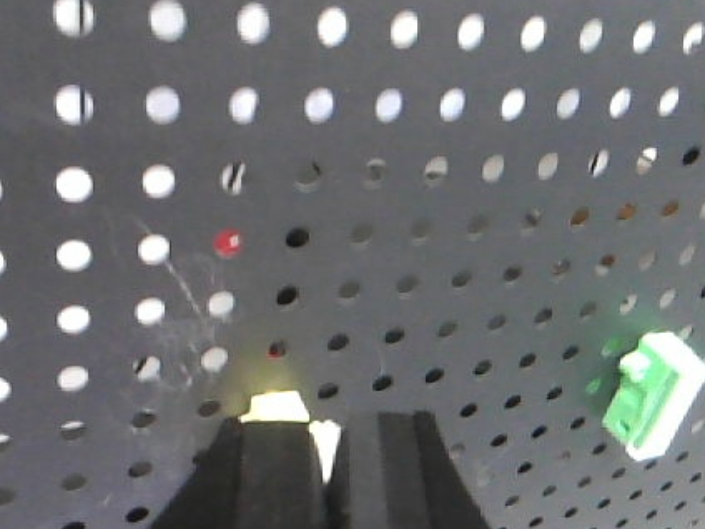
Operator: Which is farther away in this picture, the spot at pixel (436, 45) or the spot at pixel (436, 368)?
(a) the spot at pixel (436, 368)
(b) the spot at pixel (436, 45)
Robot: (a) the spot at pixel (436, 368)
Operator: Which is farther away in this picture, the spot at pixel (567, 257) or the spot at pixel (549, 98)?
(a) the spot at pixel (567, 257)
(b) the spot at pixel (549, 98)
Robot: (a) the spot at pixel (567, 257)
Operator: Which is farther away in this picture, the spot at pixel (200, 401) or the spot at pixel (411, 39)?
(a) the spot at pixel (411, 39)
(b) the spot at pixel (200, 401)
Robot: (b) the spot at pixel (200, 401)
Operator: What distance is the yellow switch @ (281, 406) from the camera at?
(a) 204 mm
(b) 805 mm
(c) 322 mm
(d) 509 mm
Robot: (a) 204 mm
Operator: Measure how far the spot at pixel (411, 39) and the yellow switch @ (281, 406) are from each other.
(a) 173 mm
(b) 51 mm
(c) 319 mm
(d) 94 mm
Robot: (d) 94 mm
